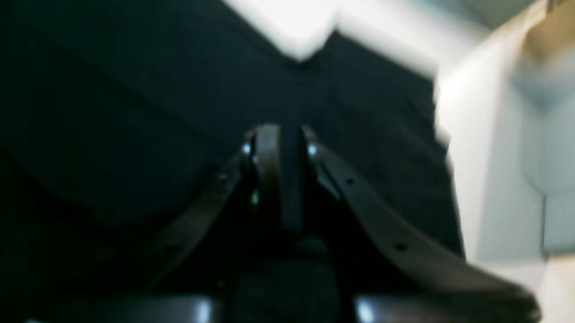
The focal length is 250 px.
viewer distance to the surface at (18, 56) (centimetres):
19.3
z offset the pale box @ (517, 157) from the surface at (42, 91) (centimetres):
21.7
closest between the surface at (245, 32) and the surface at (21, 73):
surface at (21, 73)
